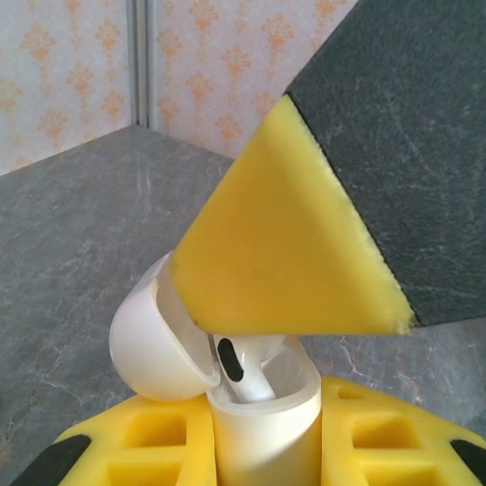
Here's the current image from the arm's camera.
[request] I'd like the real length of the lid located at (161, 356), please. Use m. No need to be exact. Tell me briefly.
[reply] Roughly 0.02 metres.
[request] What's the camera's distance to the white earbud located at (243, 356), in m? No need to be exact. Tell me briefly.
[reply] About 0.07 metres.
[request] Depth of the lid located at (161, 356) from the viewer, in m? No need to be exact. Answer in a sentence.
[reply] Its depth is about 0.06 metres.
